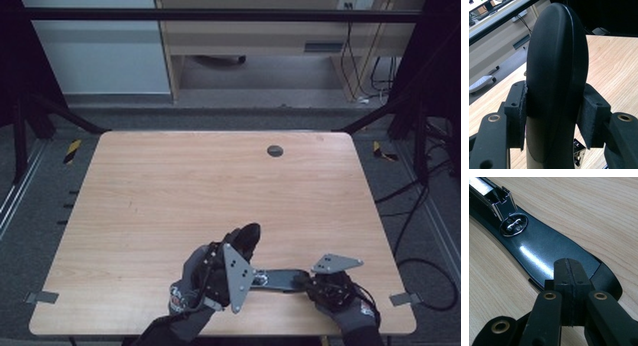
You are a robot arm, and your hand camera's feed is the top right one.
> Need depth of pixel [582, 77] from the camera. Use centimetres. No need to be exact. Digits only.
8
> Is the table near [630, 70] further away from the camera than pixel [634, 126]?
Yep
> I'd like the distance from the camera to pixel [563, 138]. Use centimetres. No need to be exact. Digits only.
9
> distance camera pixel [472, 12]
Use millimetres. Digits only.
1598
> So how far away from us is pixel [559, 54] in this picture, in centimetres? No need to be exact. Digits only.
8
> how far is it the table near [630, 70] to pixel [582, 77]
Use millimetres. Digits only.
327
